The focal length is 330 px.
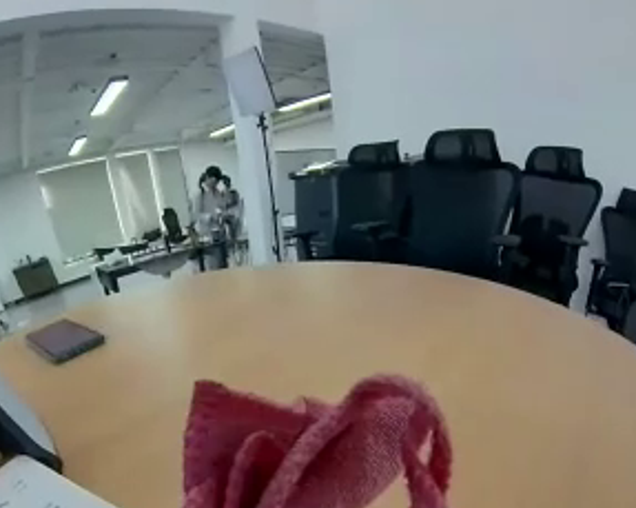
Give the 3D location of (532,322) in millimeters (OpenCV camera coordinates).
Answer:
(288, 70, 428)

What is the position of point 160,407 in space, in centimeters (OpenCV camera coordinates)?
(-13.1, 12.2, 23.8)

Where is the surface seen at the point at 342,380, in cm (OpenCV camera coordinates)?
(2.4, 10.7, 28.2)

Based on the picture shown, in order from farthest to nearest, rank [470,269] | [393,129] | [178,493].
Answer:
[393,129]
[470,269]
[178,493]

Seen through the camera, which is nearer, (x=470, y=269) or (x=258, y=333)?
(x=258, y=333)

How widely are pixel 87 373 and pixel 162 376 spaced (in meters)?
0.10

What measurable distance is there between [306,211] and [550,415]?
2.45 m

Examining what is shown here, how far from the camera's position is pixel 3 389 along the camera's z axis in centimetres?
15.5

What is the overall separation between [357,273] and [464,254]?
3.688 ft

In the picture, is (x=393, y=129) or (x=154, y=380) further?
(x=393, y=129)

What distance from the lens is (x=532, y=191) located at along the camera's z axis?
178.5cm

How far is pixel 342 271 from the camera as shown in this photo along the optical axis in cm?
68.2

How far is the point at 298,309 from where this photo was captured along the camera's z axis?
18.56 inches

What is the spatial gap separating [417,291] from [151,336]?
0.40m

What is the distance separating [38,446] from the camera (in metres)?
0.14

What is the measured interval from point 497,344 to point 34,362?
0.58m

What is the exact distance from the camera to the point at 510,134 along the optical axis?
7.280 ft

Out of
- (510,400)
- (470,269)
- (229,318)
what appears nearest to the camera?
(510,400)

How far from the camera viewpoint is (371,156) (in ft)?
7.00

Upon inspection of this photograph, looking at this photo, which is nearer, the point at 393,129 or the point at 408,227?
the point at 408,227

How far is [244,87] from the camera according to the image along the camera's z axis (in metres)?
2.19

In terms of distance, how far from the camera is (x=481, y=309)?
1.540 ft

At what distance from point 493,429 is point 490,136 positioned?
1559mm
